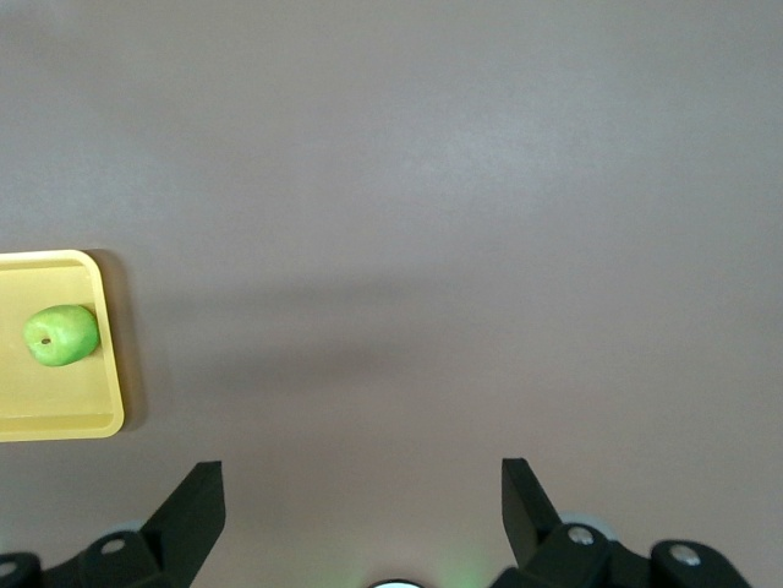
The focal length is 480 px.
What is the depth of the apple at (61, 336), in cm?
62.1
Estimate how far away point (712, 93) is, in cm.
56.9
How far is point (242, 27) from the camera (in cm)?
58.3
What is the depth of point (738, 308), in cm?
61.3
